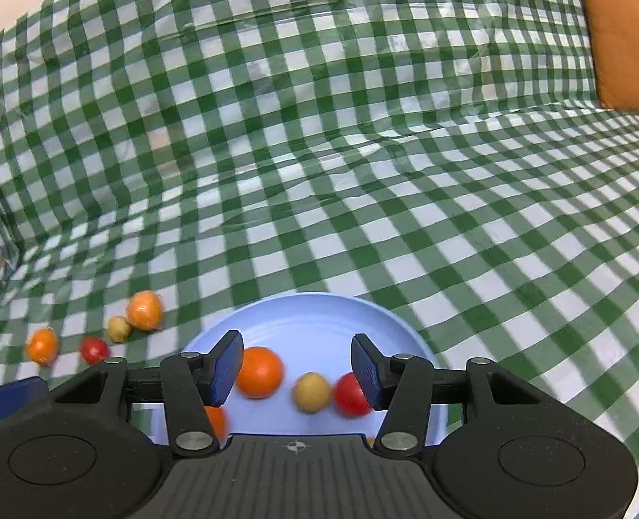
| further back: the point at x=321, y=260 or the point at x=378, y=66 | point at x=378, y=66 |
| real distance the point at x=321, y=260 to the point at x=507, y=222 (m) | 0.218 |
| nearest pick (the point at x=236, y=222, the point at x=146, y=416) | point at x=146, y=416 |
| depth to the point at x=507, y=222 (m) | 0.355 |
